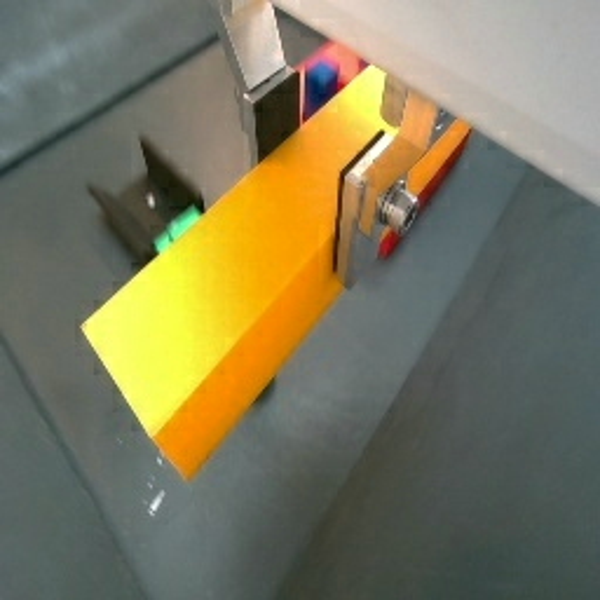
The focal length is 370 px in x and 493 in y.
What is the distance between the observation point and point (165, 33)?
61.8 centimetres

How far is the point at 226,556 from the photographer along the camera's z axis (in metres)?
0.307

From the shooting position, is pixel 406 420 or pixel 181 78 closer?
pixel 406 420

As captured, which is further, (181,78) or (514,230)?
(181,78)

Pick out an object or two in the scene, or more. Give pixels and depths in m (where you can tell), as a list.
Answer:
- fixture (132, 207): 0.473 m
- red board (439, 155)

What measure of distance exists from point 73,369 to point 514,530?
39.8 centimetres

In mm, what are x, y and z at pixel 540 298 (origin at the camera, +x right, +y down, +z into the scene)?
(227, -1, 332)

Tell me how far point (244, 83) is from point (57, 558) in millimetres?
298

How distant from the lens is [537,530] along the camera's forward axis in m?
0.204

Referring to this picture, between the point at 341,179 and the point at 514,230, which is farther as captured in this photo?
the point at 514,230

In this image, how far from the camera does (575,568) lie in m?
0.181

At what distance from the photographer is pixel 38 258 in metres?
0.441

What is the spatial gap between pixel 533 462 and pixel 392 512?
9.9cm

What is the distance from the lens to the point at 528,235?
0.415 meters

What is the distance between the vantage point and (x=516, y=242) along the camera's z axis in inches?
16.57

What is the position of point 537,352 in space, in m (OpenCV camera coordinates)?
(0.197, 0.032, 0.292)

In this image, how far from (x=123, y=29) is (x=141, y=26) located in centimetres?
3.1

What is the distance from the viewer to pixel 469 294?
40.8 cm
